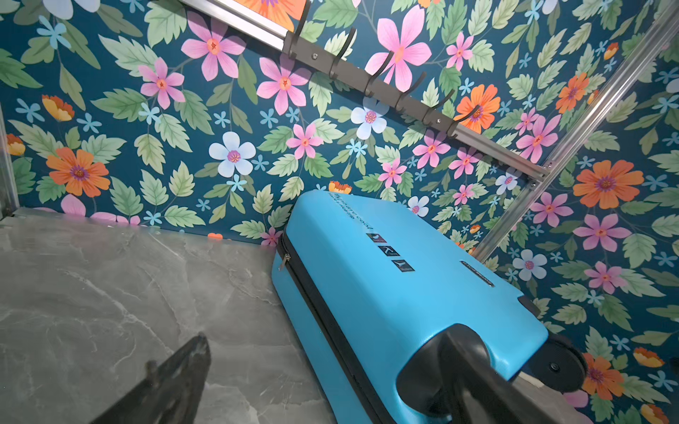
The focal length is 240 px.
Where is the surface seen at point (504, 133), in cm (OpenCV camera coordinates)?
(46.9, -19.8, 62.1)

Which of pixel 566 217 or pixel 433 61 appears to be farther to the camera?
pixel 566 217

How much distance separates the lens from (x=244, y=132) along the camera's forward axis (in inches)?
18.44

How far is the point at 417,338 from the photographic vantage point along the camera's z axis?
0.736 ft

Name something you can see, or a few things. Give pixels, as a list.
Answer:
- zipper band (323,315)

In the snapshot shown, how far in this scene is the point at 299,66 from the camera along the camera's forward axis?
0.433 m

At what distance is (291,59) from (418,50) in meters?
0.252

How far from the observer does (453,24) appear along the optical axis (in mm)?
460

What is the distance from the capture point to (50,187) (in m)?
0.428

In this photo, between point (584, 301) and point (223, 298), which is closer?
point (223, 298)

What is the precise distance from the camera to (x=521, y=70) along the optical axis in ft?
1.779

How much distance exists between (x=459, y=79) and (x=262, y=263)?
1.891 ft

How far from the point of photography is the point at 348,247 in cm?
31.7

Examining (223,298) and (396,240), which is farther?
(223,298)

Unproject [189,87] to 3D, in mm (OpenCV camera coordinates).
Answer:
(-234, -204, 408)

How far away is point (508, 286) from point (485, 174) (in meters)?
0.411

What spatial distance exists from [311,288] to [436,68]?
1.590 ft

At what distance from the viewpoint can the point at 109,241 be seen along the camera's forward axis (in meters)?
0.426
